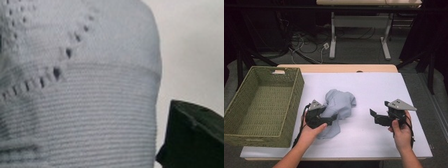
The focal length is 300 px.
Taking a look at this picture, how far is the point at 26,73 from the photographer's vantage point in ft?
0.222

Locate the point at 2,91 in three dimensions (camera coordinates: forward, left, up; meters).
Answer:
(0.069, 0.027, -0.002)

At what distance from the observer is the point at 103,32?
0.079 metres

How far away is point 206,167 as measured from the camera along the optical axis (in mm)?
87

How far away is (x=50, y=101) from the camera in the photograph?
0.216 feet

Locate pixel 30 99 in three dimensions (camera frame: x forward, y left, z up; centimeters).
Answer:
(6.6, 1.8, -0.3)

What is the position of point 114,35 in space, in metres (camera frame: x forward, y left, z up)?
(0.081, 0.000, 0.013)

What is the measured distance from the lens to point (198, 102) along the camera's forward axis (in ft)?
0.823

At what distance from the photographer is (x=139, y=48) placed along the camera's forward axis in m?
0.084

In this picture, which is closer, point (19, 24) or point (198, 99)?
point (19, 24)

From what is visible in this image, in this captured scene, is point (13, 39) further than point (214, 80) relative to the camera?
No

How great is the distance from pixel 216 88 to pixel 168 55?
4.8cm

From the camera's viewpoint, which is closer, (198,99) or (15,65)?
(15,65)

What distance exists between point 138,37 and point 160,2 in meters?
0.278

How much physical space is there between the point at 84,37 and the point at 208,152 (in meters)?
0.046

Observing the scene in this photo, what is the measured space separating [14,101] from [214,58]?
10.70 inches

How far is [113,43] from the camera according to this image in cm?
7.9

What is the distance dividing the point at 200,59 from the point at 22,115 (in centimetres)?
25.3

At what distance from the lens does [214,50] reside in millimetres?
323

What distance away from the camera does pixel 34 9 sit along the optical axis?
0.076 meters
